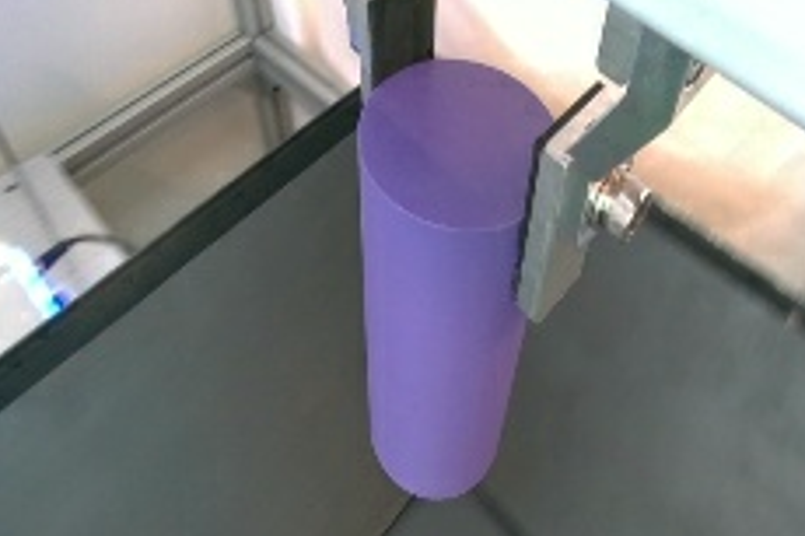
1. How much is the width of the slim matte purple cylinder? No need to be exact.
Somewhere near 40 mm.
